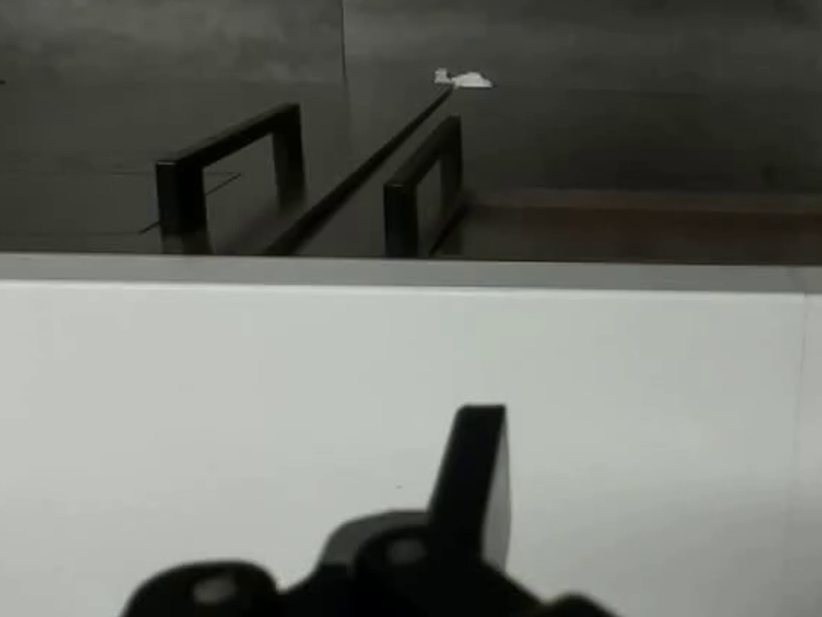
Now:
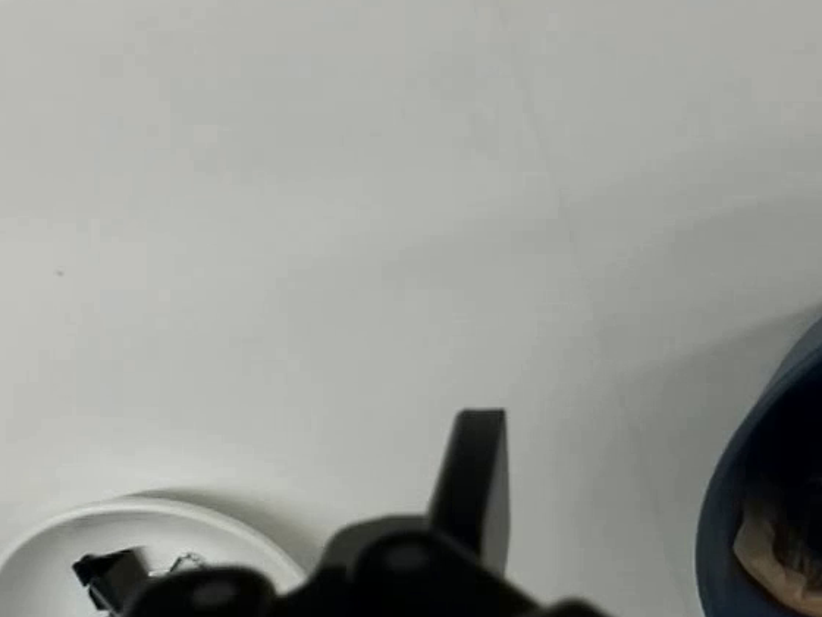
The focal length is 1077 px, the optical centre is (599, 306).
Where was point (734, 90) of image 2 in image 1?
out of view
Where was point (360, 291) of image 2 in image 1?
[615, 556]
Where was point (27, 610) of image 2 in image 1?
out of view
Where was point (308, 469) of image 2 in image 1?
out of view
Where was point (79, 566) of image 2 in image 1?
out of view
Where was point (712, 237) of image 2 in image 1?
out of view
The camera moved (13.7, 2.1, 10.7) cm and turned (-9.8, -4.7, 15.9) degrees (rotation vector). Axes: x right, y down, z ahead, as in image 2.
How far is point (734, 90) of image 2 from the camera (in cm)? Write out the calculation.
In image 1: out of view, so can't triangulate
Depth: about 31.6 cm
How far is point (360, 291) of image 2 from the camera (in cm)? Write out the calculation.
In image 1: (615, 556)
Lens distortion: small
Without the rotation = (615, 556) rotated by (9.8, 4.7, -15.9) degrees = (743, 345)
Shift in x = 743 - 360 = 383 px
Pixels from centre = 743 - 599 = 144 px
Depth = (focal length * move right - pixels from centre * move ahead) / shift = (1077 * 13.7 - 144 * 10.7) / 383 = (14754.9 - 1540.8) / 383 = 13214.1 / 383 = 34.5 cm
